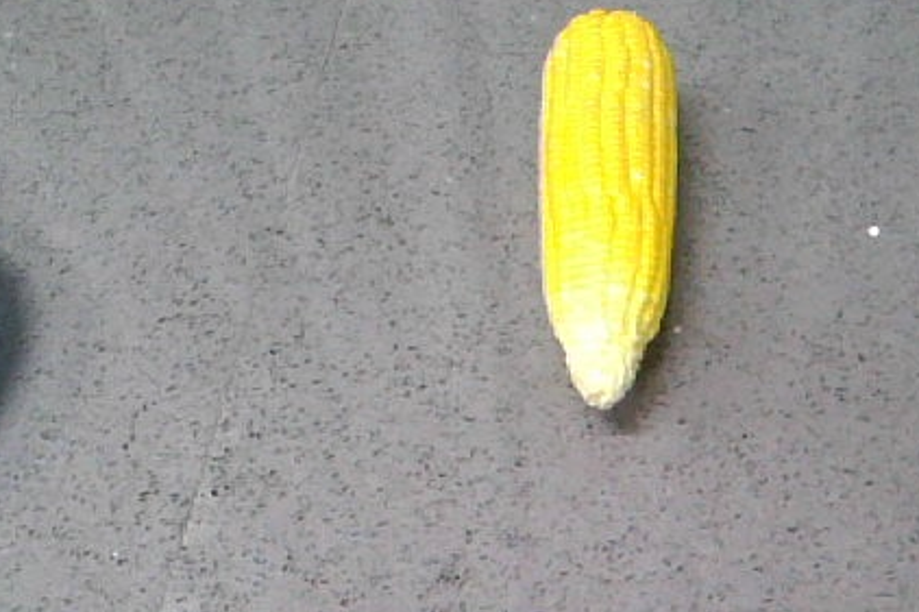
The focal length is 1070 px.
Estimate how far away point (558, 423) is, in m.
0.35
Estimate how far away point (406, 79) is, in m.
0.47
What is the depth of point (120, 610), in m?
0.32
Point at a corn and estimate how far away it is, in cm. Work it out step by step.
Position in the image: (606, 186)
Edges: (541, 210), (674, 210)
Span in pixels = 674 - 541 = 133 px
Actual span: about 4.5 cm
Distance from the camera = focal length * actual span / span in pixels = 1070 * 4.5 / 133 = 36.2 cm
